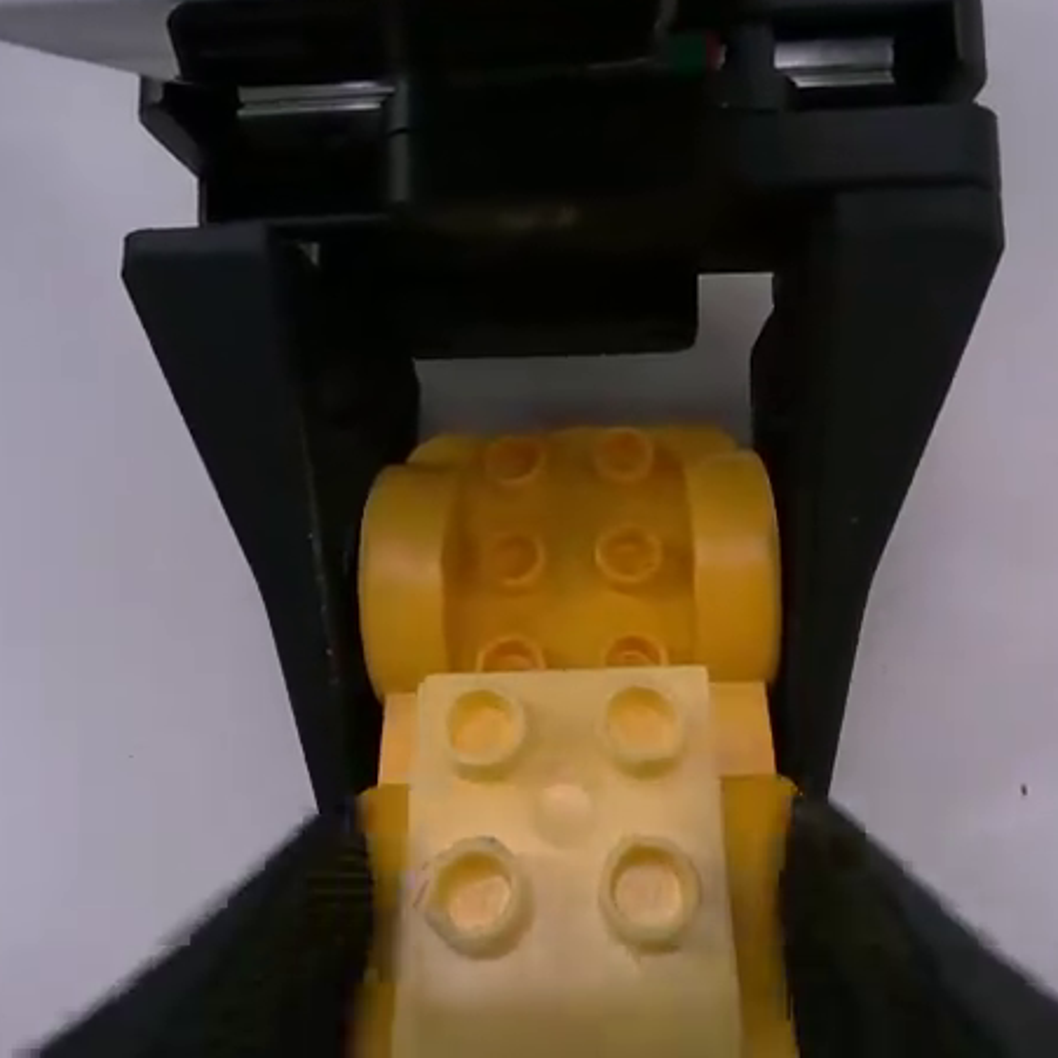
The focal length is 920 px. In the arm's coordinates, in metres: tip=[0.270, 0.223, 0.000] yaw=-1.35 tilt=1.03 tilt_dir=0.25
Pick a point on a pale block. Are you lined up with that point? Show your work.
Pale block: pixel (566, 812)
Going straight down, the gripper lands at: (575, 843)
Offset right in the image ≈ -0.001 m
Offset up in the image ≈ 0.001 m
Image right, in the arm's axes = (cos(yaw), sin(yaw)) = (cos(-1.35), sin(-1.35)) = (0.219, -0.976)
Image up, in the arm's axes = (-sin(yaw), cos(yaw)) = (0.976, 0.219)
Move = offset right × image right + offset up × image up = -0.001 × (0.219, -0.976) + 0.001 × (0.976, 0.219) = (0.001, 0.001) m
Target = tip + move = (0.270, 0.223) + (0.001, 0.001) = (0.271, 0.224) m
Distance to move = √(0.001² + 0.001²) = 0.001 m
Lined up (within 0.02 m)? 0.001 < 0.02, so yes
